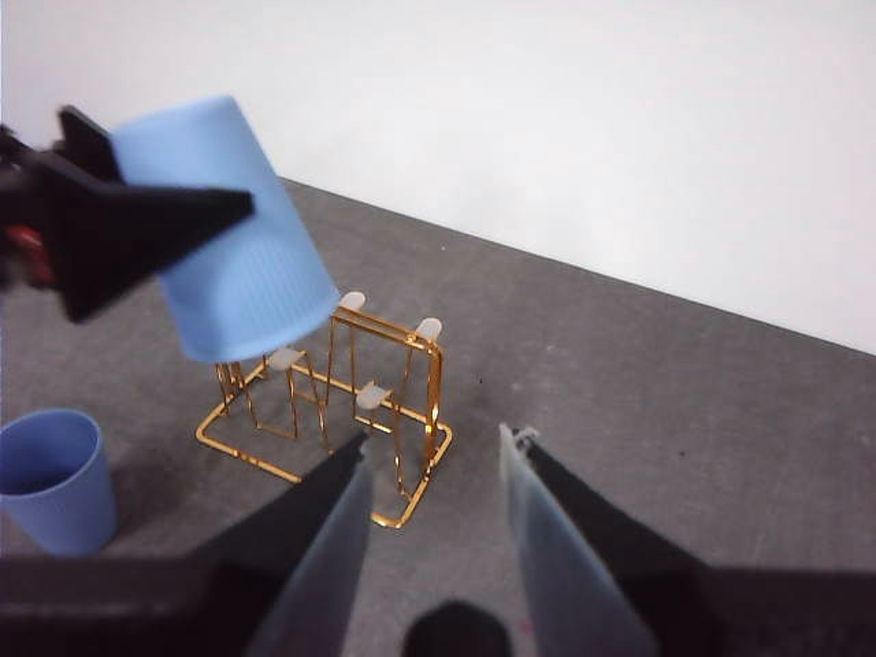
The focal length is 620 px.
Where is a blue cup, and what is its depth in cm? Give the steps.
Position in the image: (253, 290)
Edges: (185, 106), (270, 350)
Apparent span = √((270 - 185)² + (350 - 106)²) = 258 px
Physical span ≈ 11.1 cm
Depth = focal length × physical span / apparent span = 620 × 11.1 / 258 = 26.7 cm
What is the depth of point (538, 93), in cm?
77.0
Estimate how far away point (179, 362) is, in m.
0.672
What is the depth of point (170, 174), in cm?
26.0
